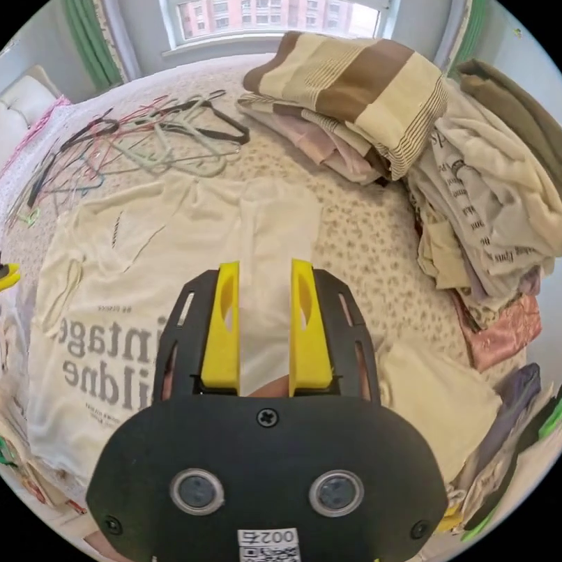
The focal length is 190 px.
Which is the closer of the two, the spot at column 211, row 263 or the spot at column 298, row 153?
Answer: The spot at column 211, row 263.
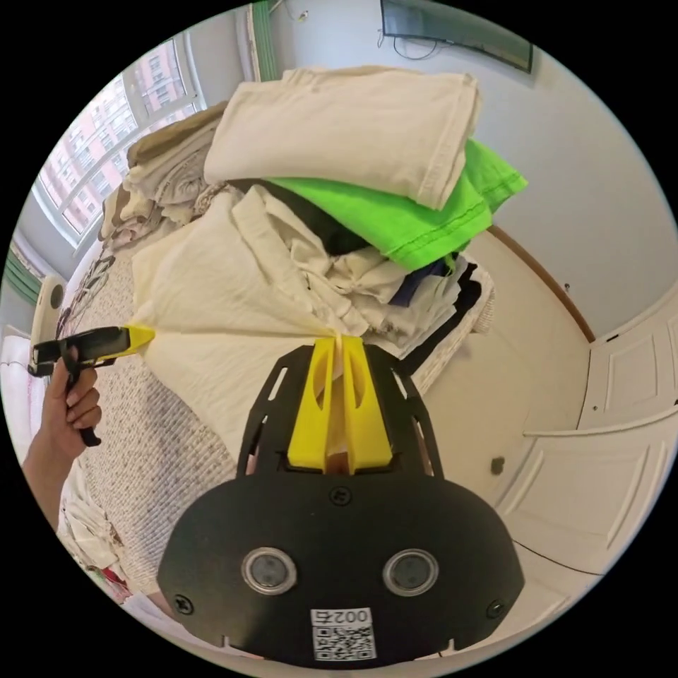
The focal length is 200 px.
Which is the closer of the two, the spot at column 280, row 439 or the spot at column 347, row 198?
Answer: The spot at column 280, row 439.
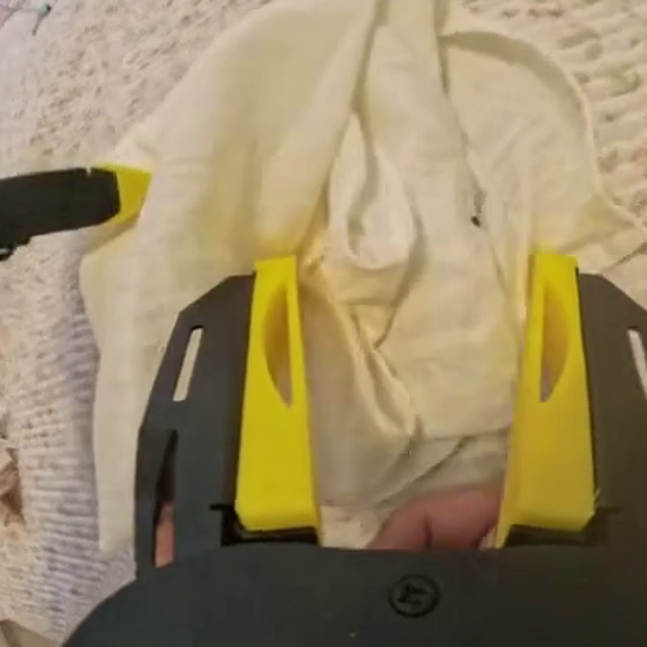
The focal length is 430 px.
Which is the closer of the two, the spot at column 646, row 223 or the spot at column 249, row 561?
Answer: The spot at column 249, row 561.
